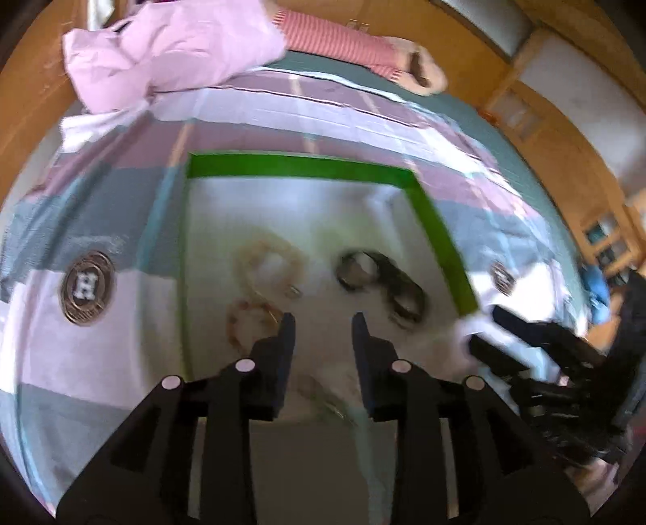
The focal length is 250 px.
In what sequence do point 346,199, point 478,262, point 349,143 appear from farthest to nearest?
1. point 349,143
2. point 478,262
3. point 346,199

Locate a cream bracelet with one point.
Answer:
[270,263]

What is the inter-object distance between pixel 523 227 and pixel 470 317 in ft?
1.685

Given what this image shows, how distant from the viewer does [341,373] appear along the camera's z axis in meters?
0.220

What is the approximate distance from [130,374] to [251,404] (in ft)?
0.598

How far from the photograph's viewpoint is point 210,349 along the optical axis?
192mm

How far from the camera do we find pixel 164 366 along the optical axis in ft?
0.553

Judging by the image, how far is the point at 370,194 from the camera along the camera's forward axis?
0.327m

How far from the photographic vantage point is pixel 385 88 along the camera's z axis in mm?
697

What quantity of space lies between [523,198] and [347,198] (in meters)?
0.699

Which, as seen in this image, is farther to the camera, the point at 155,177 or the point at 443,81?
the point at 443,81

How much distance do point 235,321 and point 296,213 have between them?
0.484ft

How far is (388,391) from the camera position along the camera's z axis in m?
0.070

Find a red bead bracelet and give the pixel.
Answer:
(248,323)

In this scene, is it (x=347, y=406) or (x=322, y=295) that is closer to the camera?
(x=347, y=406)

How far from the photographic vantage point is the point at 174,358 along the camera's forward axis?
17.6cm

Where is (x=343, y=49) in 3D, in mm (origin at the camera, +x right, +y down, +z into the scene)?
(79, -791, 699)

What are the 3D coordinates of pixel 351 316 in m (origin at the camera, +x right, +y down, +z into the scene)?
(0.030, 0.062, 0.253)

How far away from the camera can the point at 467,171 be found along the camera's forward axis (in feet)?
1.732

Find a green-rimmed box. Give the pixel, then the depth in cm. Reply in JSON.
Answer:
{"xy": [298, 166], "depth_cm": 25.7}

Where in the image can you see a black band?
(359,269)
